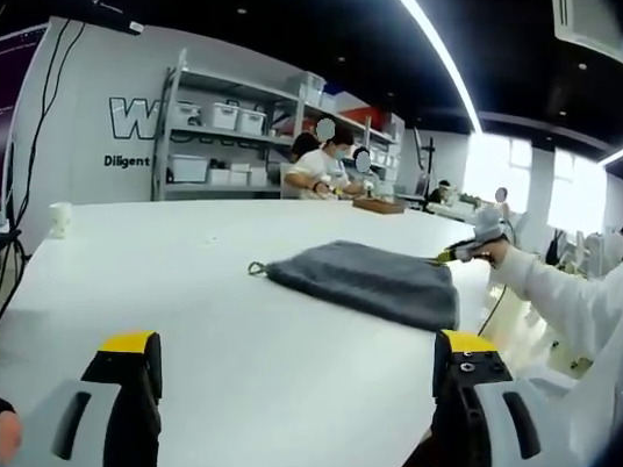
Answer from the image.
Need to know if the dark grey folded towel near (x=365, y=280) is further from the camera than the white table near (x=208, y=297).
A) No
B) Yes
B

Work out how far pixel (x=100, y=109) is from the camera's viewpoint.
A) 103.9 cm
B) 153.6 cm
B

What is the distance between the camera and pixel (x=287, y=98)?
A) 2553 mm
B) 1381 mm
A

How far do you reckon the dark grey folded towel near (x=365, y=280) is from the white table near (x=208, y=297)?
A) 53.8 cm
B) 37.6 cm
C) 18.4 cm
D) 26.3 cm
D

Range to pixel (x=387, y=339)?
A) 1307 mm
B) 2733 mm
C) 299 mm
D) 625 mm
C

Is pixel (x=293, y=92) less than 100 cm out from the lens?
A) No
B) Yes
A

